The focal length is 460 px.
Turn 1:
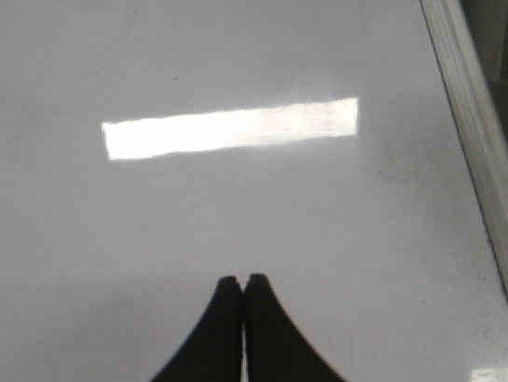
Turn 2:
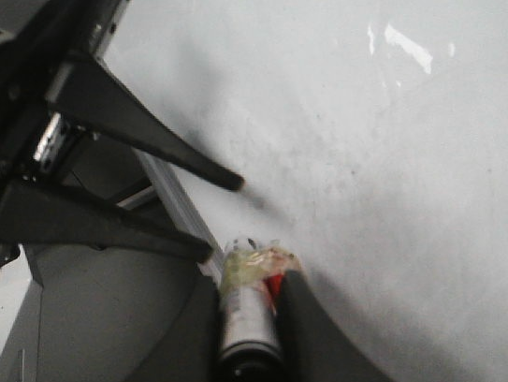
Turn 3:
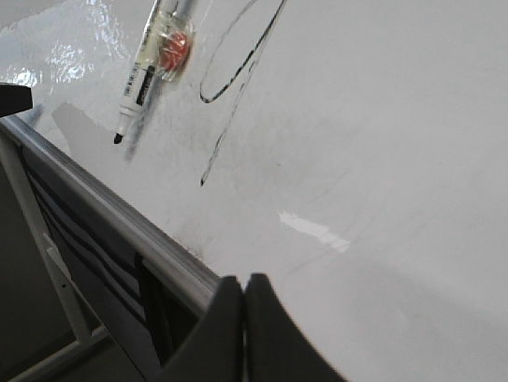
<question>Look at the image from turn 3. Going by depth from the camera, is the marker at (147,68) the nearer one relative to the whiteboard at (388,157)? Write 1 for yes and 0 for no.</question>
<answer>0</answer>
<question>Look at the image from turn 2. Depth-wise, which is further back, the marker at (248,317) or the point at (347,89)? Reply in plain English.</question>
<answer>Out of the marker at (248,317) and the point at (347,89), the one further from the camera is the point at (347,89).</answer>
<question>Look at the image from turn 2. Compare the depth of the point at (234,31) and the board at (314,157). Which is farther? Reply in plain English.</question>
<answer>Comparing the point at (234,31) with the board at (314,157), the object at greater depth is the point at (234,31).</answer>
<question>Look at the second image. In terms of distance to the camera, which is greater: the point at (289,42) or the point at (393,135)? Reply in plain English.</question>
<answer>When the point at (289,42) and the point at (393,135) are compared by camera distance, the farther is the point at (289,42).</answer>
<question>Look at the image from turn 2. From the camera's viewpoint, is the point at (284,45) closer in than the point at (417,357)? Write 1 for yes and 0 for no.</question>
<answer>0</answer>
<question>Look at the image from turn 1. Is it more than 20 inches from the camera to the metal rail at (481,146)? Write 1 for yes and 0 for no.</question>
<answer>0</answer>
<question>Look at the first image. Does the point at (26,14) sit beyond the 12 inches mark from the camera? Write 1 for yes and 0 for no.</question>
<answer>0</answer>
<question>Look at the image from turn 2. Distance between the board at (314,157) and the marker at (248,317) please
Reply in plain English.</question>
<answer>The actual distance between the board at (314,157) and the marker at (248,317) is close to 5.5 inches.</answer>
